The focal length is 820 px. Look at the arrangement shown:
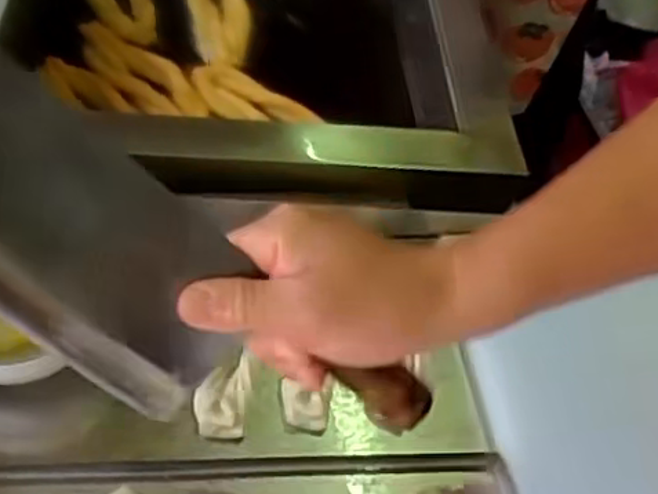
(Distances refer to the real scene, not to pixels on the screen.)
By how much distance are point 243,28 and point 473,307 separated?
756 mm

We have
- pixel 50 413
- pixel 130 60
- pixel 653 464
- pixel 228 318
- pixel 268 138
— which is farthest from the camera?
pixel 130 60

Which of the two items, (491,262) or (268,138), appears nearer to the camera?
(491,262)

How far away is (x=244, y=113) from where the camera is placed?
0.955 meters

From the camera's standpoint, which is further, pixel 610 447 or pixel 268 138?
pixel 268 138

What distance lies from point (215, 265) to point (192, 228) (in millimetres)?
22

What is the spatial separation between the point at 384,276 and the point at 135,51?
70.4 cm

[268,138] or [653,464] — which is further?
[268,138]

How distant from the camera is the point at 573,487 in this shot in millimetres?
623

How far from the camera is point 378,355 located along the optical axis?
37.5cm

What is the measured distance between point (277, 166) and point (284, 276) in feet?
1.257

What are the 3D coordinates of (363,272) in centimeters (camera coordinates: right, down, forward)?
(1.4, 1.1, 36.6)

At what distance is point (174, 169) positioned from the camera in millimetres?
723

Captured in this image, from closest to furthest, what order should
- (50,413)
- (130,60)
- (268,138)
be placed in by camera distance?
1. (50,413)
2. (268,138)
3. (130,60)

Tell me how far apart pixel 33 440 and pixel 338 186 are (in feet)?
1.160

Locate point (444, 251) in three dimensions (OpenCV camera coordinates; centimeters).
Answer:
(5.1, 0.2, 38.4)

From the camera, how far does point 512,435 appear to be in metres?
0.627

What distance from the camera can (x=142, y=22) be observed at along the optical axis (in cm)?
103.3

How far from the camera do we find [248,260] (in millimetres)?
376

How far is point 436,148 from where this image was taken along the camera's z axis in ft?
2.519

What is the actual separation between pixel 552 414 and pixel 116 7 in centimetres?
74.6

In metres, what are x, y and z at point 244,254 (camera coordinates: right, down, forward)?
(-0.039, 0.003, 0.374)

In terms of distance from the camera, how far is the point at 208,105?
0.955m
